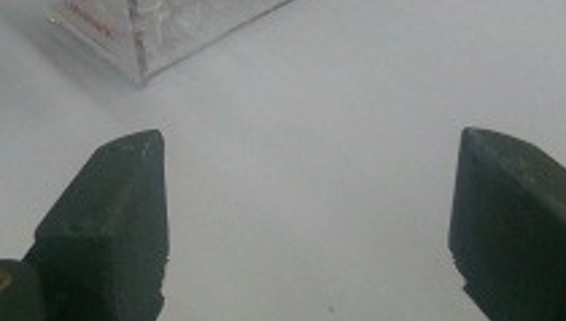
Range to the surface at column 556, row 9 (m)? The depth is 0.321 m.
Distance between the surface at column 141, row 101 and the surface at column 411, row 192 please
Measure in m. 0.120 m
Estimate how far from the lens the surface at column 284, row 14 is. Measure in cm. The camera is 30.4 cm from the surface at column 284, row 14.
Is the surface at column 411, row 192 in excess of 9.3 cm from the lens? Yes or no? yes
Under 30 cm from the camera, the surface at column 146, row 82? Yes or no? yes
